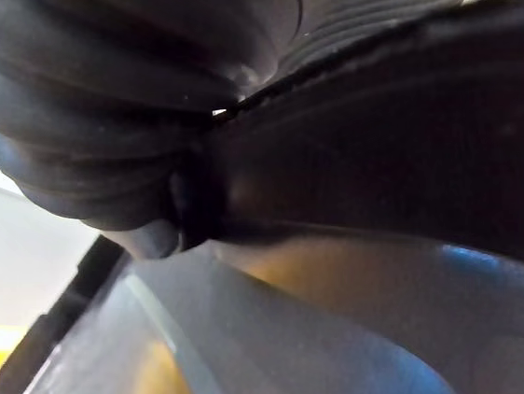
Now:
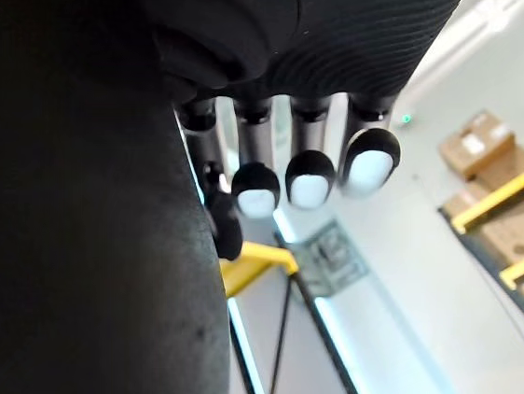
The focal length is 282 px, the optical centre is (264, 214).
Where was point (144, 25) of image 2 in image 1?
moved
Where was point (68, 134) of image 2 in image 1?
moved
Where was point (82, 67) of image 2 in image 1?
moved
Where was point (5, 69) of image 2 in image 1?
moved
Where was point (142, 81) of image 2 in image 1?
moved
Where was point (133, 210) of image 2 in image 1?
moved
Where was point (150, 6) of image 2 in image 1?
moved
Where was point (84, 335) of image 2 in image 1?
on the gripper
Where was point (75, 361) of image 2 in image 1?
on the gripper
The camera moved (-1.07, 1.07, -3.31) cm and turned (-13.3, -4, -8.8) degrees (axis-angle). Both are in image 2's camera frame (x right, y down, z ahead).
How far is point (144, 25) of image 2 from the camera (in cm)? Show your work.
In image 1: it moved, so can't triangulate
Depth by eye ≈ 5.2 cm
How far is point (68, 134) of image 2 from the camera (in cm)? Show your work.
In image 1: it moved, so can't triangulate
Depth by eye ≈ 4.4 cm
